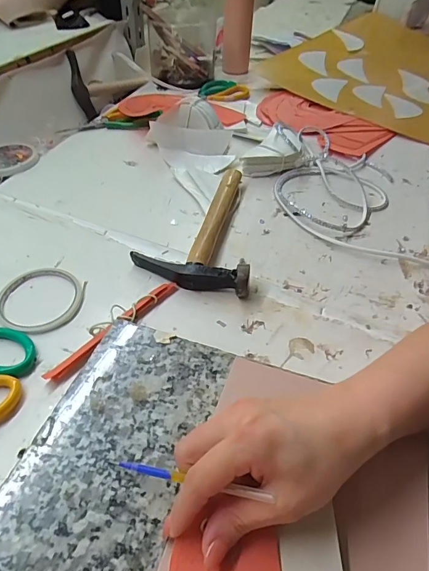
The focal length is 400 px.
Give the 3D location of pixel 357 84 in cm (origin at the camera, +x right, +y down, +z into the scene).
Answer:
(32.0, -45.1, 90.5)

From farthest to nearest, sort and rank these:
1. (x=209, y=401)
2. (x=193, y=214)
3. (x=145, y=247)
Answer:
(x=193, y=214) > (x=145, y=247) > (x=209, y=401)

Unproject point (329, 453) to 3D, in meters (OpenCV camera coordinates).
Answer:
(0.065, 0.096, 0.225)

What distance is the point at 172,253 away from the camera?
480mm

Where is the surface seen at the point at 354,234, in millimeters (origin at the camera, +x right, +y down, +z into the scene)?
(182, -67, 523)

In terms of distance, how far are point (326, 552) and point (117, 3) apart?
1042 millimetres

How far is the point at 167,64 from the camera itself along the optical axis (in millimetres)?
870

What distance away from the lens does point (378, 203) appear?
57.8cm

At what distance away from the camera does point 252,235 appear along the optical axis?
1.701ft

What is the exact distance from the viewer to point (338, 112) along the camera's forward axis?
30.58 inches

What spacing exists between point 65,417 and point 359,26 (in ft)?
4.365

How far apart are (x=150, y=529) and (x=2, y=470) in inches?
5.13

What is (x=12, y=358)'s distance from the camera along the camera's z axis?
14.50 inches

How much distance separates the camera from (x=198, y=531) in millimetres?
246

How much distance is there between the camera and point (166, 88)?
84.4 centimetres

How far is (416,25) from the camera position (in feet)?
4.138

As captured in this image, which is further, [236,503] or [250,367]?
[250,367]

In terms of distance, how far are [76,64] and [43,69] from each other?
7.9 cm

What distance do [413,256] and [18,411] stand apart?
466mm

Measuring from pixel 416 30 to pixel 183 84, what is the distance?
0.866 m

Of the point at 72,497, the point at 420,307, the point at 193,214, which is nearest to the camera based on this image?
the point at 72,497

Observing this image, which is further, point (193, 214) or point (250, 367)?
point (193, 214)

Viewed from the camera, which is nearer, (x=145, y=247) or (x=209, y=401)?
(x=209, y=401)
